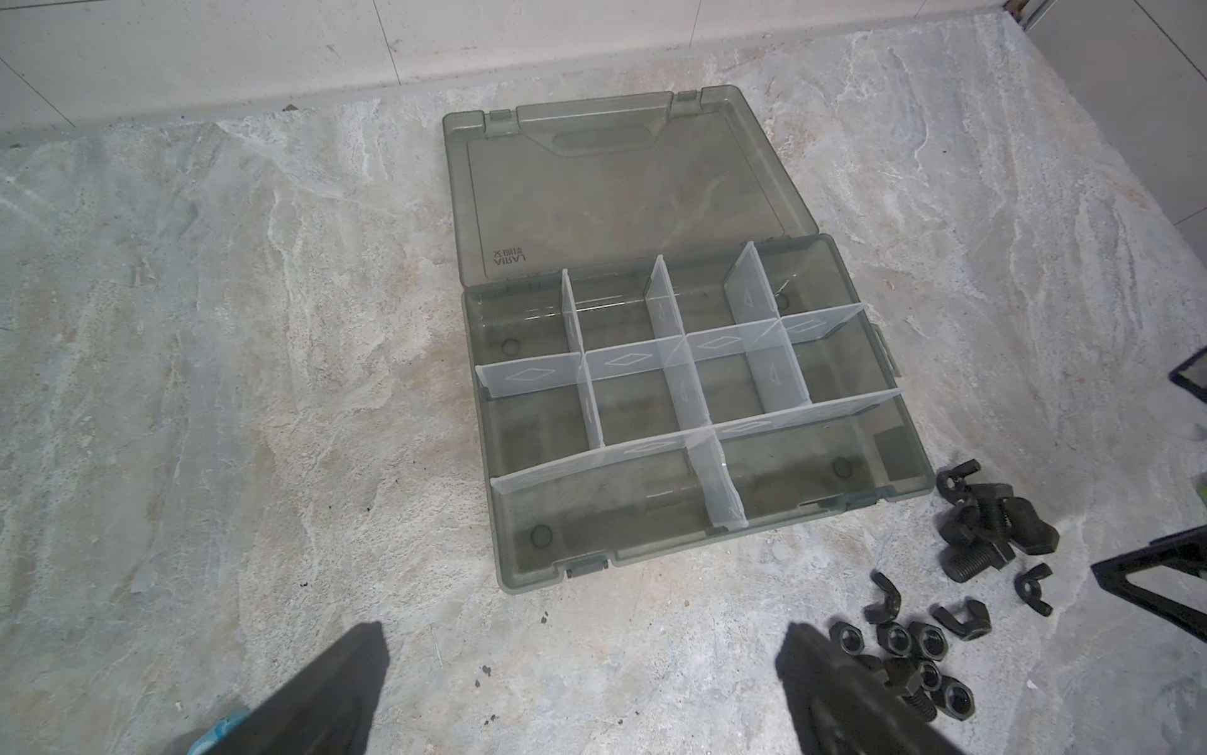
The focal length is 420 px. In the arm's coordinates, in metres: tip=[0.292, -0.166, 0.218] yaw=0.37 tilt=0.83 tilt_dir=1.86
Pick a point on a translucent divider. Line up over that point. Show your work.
Translucent divider: at (806, 326)
Where the gripper would land: (561, 589)
Offset right in the picture ≈ 0.187 m
Offset up in the picture ≈ 0.175 m
Picture right, in the arm's axes = (cos(yaw), sin(yaw)) = (cos(0.37), sin(0.37)) = (0.932, 0.362)
Picture up, in the arm's axes = (-sin(yaw), cos(yaw)) = (-0.362, 0.932)
Move = offset right × picture right + offset up × picture up = 0.187 × (0.932, 0.362) + 0.175 × (-0.362, 0.932) = (0.111, 0.231) m
Goal = tip + move = (0.292, -0.166) + (0.111, 0.231) = (0.403, 0.065) m
Length of the move = √(0.111² + 0.231²) = 0.256 m
Lined up before moving (within 0.02 m)? 0.256 ≥ 0.02, so no
